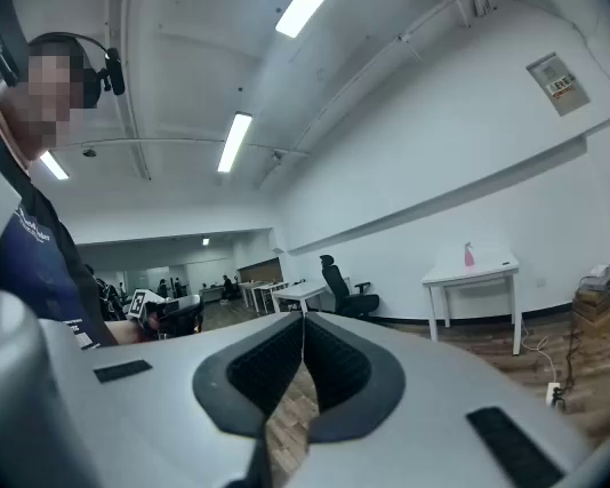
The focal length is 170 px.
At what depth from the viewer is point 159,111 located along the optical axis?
1571 mm

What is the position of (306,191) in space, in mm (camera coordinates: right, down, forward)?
(36, -1013, 3214)

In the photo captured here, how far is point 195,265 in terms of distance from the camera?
201.61 inches

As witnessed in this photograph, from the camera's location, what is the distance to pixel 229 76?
1459mm

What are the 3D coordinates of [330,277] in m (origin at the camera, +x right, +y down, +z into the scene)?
(0.367, 0.475, 2.434)

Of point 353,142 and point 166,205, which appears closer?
point 353,142

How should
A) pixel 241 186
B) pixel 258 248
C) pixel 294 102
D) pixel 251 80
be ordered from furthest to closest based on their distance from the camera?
pixel 258 248 > pixel 241 186 > pixel 294 102 > pixel 251 80

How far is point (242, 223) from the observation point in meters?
3.69

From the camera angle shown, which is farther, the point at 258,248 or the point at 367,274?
the point at 258,248

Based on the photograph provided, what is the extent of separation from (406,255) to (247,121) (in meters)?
2.56

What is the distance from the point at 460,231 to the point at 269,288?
12.059 ft

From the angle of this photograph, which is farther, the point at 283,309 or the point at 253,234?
the point at 253,234

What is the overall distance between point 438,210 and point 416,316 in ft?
4.44

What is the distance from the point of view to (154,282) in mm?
4301

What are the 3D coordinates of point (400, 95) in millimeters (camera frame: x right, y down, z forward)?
(1188, -1791, 1516)

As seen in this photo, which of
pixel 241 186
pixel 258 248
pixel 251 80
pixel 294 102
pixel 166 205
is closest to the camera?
pixel 251 80

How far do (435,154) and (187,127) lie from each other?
340.9cm

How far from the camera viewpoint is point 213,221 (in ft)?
10.95

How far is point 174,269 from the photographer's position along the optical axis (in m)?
4.72

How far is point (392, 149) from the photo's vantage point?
179.0cm

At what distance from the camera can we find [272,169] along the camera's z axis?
3255 millimetres

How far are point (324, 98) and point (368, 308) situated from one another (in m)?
2.90

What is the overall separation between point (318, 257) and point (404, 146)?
7.971 feet
